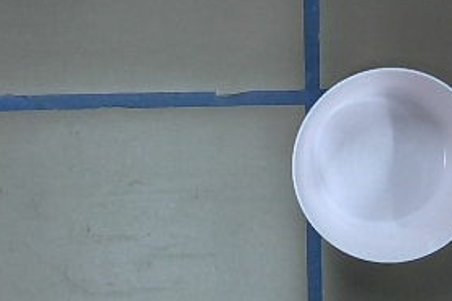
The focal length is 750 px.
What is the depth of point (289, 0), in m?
0.486
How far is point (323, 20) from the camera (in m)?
0.488
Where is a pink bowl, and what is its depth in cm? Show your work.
Position in the image: (389, 164)
Edges: (390, 68), (390, 262)
Size in pixels = 262 - 68 = 194 px
True size ~ 11.9 cm
Distance from the camera = focal length * true size / size in pixels = 750 * 11.9 / 194 = 46.0 cm
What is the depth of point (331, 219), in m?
0.481
